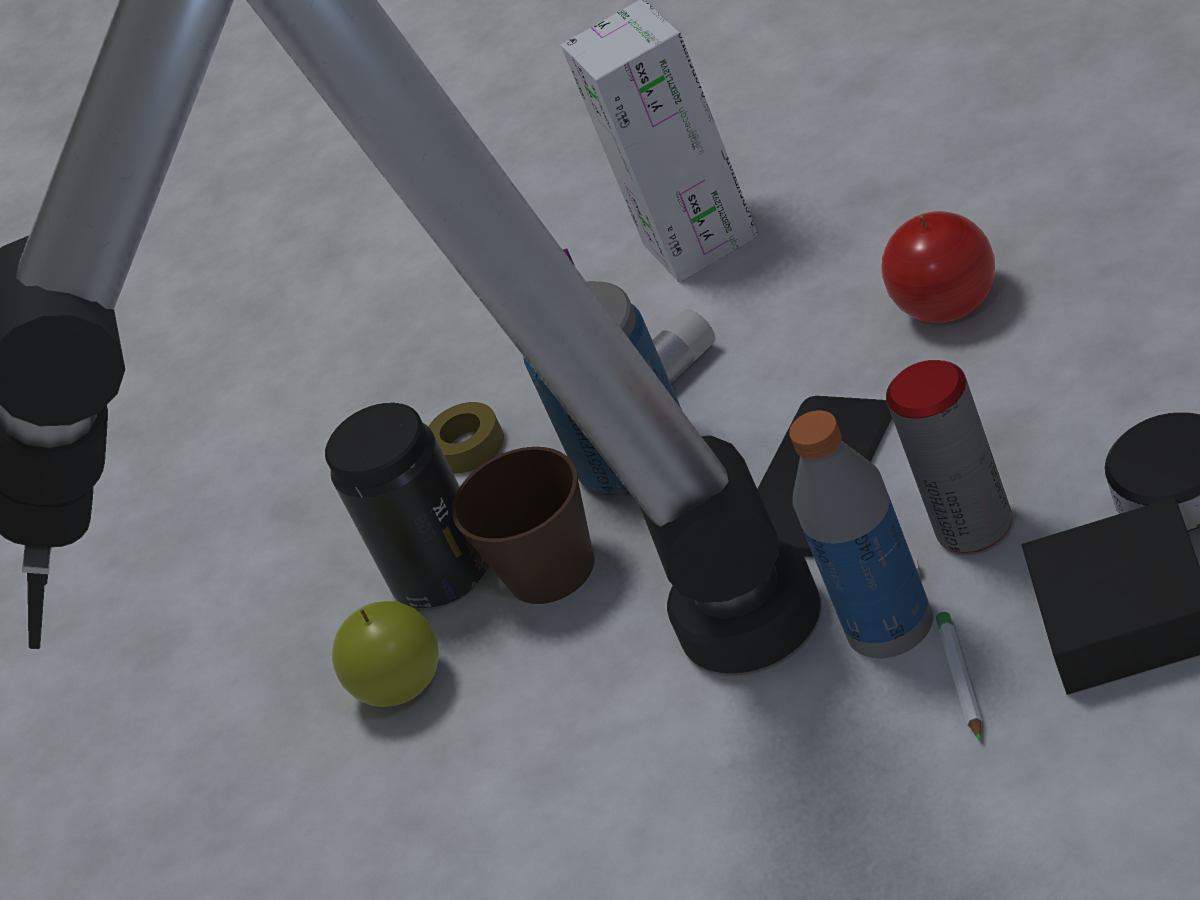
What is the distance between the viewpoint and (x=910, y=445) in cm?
203.2

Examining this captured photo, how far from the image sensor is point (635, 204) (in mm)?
2393

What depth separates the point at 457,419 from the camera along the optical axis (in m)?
2.346

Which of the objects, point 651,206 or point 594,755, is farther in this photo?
point 651,206

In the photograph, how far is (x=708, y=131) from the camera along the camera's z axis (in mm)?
2342

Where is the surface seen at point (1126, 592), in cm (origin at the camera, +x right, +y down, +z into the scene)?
(32.9, 8.9, 196.6)

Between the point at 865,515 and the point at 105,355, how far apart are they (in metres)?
0.507

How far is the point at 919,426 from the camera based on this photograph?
2012mm

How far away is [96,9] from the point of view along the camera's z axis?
300.3cm

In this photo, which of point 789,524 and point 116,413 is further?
point 116,413

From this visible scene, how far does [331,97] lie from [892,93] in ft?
2.672

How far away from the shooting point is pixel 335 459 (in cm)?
215.8

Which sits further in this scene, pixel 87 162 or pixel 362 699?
pixel 362 699

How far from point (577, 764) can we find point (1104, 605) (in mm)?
362

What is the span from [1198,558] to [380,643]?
21.45 inches

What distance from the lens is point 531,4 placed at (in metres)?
2.757

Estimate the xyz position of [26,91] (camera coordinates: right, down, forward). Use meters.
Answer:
(-0.534, -0.334, 2.934)

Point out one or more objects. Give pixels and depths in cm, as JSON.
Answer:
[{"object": "jar", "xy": [403, 504], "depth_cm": 215.5}]
